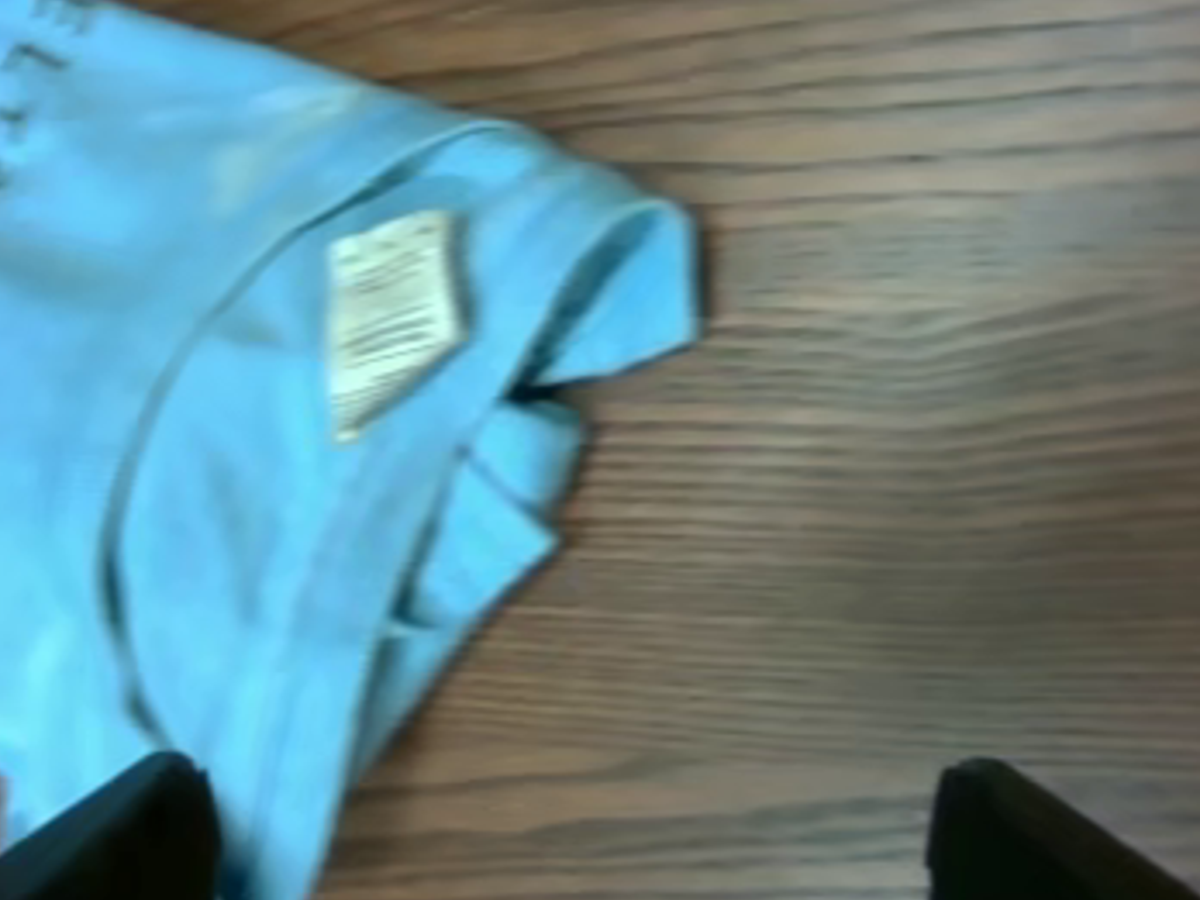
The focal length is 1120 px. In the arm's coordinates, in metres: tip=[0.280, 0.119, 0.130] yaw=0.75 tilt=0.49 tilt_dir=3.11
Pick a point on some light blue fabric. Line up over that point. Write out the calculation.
Light blue fabric: at (1, 515)
Going straight down, the gripper lands at: (817, 521)
Error right in the image ~ -0.163 m
Error up in the image ~ -0.002 m
Image right, in the arm's axes = (cos(yaw), sin(yaw)) = (cos(0.75), sin(0.75)) = (0.732, 0.682)
Image up, in the arm's axes = (-sin(yaw), cos(yaw)) = (-0.682, 0.732)
Move = error right * image right + error up * image up = -0.163 * (0.732, 0.682) + (-0.002) * (-0.682, 0.732) = (-0.118, -0.113) m
New position = tip + move = (0.280, 0.119) + (-0.118, -0.113) = (0.162, 0.006) m
Distance to move = sqrt((-0.118)**2 + (-0.113)**2) = 0.163 m
Lined up already (within 0.02 m)? 0.163 >= 0.02, so no
